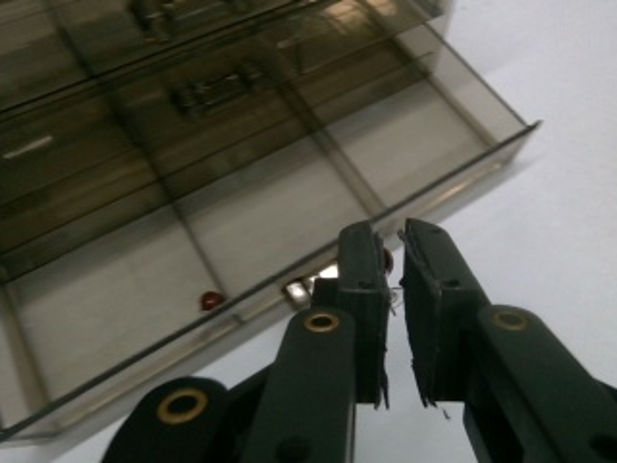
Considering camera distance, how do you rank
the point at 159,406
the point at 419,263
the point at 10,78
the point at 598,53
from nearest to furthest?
the point at 159,406 < the point at 419,263 < the point at 10,78 < the point at 598,53

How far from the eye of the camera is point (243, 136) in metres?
0.182

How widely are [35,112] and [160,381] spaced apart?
0.098 meters

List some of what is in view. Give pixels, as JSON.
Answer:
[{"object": "small red bead", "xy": [211, 299]}]

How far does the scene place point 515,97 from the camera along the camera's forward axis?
0.218 metres

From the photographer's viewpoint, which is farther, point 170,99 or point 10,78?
point 170,99

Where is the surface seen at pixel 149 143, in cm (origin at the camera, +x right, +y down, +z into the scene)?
(-5.9, -3.3, 16.1)

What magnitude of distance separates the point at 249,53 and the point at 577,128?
0.565 feet

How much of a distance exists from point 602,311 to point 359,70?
0.489 feet

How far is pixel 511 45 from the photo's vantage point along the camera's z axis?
0.235 m

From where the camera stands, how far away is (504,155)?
18.1 centimetres

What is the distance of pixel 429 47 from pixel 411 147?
0.049m

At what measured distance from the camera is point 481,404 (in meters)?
0.069

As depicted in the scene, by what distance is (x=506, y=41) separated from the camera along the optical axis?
237mm

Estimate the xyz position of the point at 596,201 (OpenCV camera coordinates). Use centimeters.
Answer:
(13.8, -1.4, 18.8)

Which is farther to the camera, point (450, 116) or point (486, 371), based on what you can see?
point (450, 116)

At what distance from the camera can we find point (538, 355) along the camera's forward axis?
5.9 centimetres

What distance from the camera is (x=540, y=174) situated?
0.196 meters
